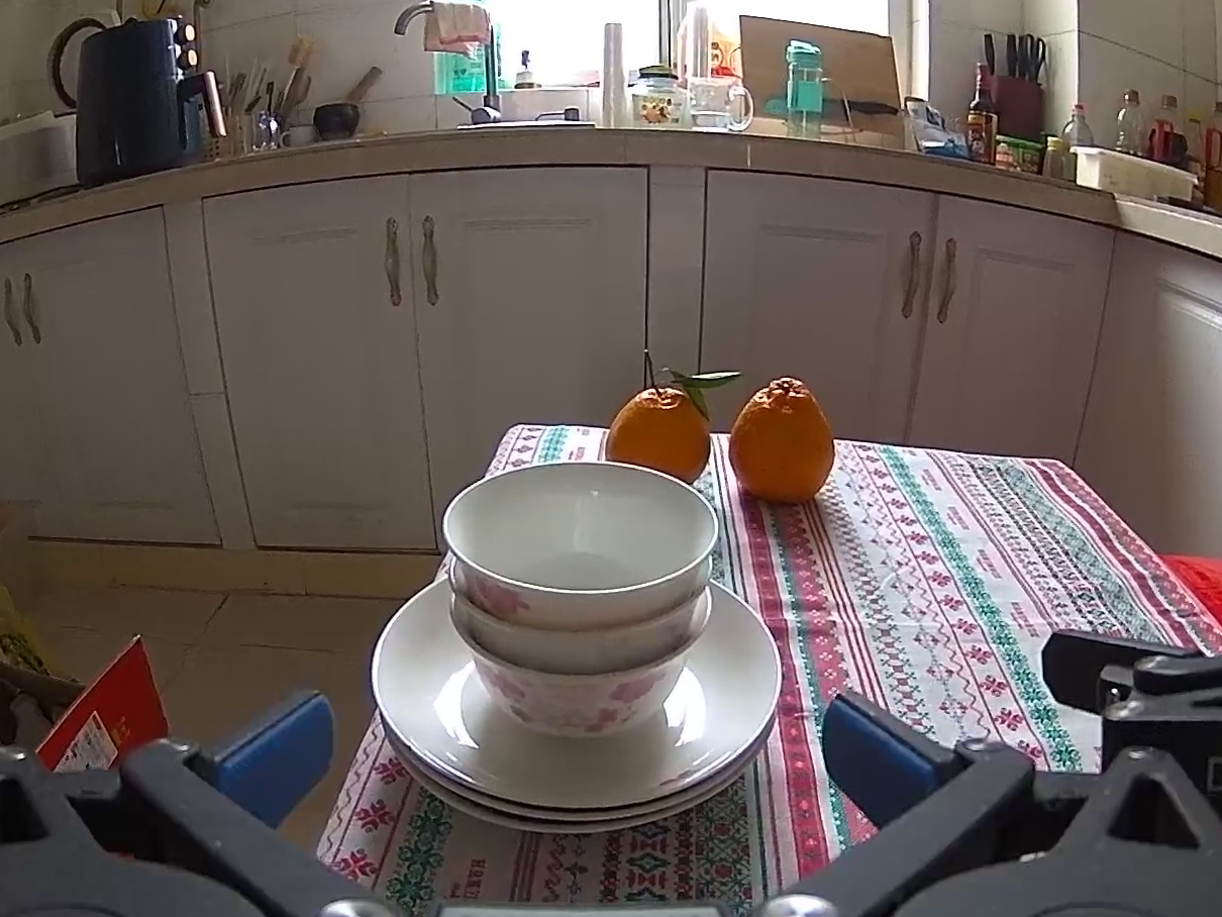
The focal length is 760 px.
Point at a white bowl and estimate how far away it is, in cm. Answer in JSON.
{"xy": [645, 641], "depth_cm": 27.6}
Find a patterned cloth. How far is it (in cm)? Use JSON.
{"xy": [926, 577], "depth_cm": 47.5}
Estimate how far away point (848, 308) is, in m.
1.14
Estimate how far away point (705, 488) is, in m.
0.59
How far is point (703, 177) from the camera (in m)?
1.05
